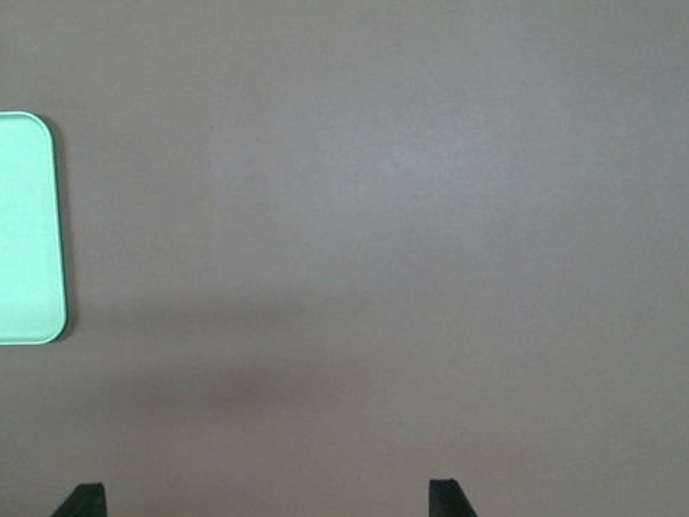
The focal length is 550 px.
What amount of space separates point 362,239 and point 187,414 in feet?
0.955

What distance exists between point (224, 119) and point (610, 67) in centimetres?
42.2

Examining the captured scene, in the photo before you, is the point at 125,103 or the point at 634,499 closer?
the point at 125,103

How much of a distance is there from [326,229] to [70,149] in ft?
0.998

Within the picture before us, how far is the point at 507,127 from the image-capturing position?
24.43 inches

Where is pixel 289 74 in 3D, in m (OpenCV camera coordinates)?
(-0.062, -0.202, 0.609)

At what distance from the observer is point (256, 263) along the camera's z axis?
62.0 centimetres

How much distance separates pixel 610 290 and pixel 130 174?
21.91 inches

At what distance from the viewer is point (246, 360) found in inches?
24.63

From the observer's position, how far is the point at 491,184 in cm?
62.4

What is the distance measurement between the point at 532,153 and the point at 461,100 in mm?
97

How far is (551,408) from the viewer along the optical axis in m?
0.641

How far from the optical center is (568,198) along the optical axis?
627 mm

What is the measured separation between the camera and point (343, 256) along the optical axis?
623mm

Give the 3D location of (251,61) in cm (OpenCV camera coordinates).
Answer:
(-10.3, -21.6, 60.6)

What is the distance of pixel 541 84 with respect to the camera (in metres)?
0.619

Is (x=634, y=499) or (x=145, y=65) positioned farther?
(x=634, y=499)

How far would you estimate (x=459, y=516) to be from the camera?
123 mm

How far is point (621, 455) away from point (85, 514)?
670 mm

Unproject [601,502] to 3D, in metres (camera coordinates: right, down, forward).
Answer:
(0.304, 0.289, 0.650)
